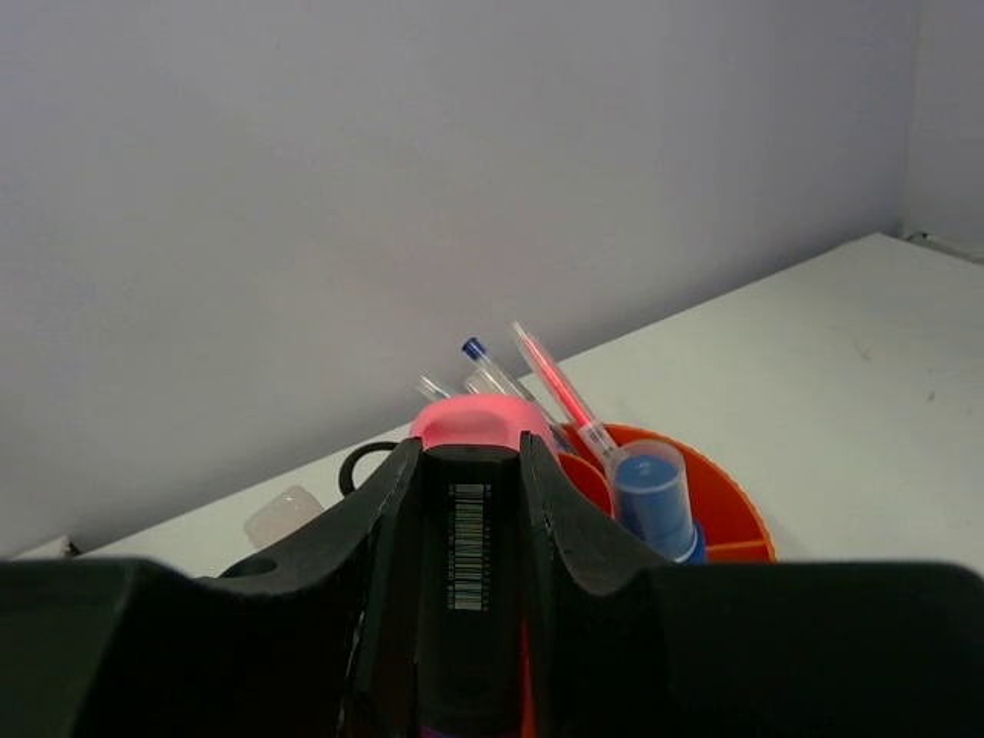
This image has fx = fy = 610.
What about the pink-capped bottle at pixel (478,417), within 0.9 cm of the jaw tips? no
What about the orange holder at pixel (723,509), within 20 cm of the jaw tips? yes
What about the black-bodied highlighter at pixel (465,545), within 1.6 cm of the jaw tips? no
